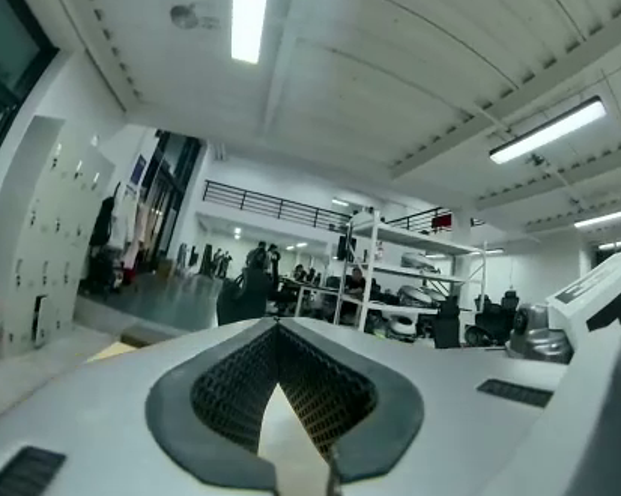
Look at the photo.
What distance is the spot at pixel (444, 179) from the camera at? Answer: Approximately 3.11 meters.
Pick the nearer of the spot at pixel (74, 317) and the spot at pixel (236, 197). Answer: The spot at pixel (74, 317).
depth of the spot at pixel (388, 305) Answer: Approximately 2.33 meters.
